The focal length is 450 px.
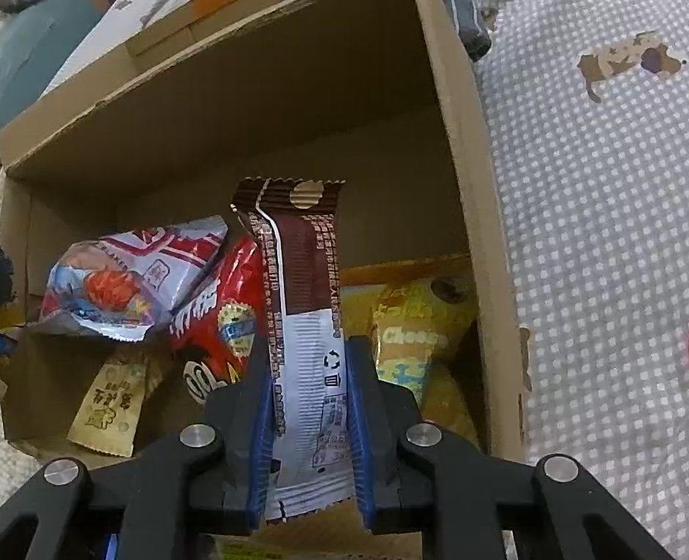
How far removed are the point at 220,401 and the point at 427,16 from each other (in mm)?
120

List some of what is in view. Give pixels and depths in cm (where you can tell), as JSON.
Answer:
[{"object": "yellow bag", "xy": [420, 327], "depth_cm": 16.5}, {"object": "open cardboard box", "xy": [460, 160]}, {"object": "red bag", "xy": [219, 320], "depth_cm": 18.1}]

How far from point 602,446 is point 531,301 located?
7.7 centimetres

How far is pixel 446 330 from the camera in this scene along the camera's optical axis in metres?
0.16

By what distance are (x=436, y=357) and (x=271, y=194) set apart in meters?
0.09

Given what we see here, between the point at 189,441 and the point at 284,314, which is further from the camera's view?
the point at 284,314

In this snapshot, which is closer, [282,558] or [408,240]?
[282,558]

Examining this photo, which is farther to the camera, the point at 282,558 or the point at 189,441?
the point at 282,558

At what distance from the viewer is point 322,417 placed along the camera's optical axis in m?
0.11

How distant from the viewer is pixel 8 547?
0.05m

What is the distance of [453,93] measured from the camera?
0.12m

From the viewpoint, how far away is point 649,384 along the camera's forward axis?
0.524 feet

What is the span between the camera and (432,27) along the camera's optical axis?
117 millimetres

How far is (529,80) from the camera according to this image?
24.4cm

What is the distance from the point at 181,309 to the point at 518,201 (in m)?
0.18

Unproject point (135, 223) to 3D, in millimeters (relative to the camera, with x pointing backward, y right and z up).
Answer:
(-307, -154, 40)

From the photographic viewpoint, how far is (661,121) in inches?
7.46

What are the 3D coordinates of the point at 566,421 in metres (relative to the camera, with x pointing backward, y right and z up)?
(-0.173, 0.097, -0.063)
